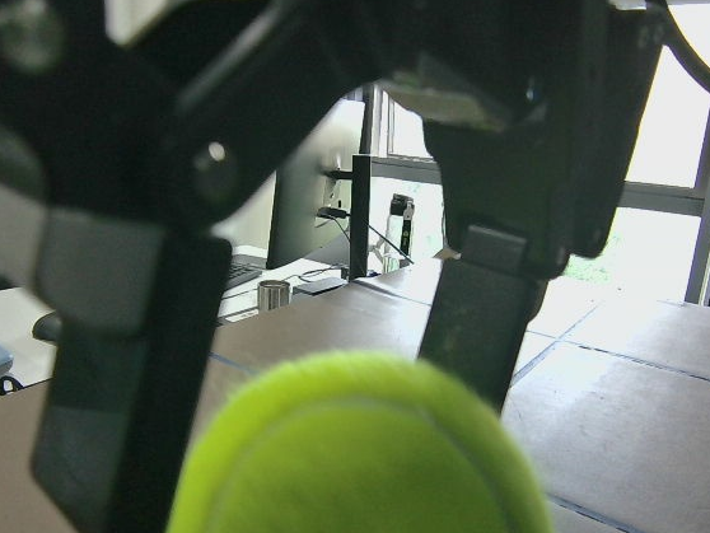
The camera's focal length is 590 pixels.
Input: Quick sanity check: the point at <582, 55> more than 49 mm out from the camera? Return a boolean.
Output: True
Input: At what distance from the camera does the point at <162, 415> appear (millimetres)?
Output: 80 mm.
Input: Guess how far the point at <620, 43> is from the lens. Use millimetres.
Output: 148 mm.
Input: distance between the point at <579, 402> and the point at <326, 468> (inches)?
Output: 26 in.
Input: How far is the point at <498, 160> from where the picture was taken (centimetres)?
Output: 14 cm.
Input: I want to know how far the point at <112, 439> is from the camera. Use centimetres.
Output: 8 cm.
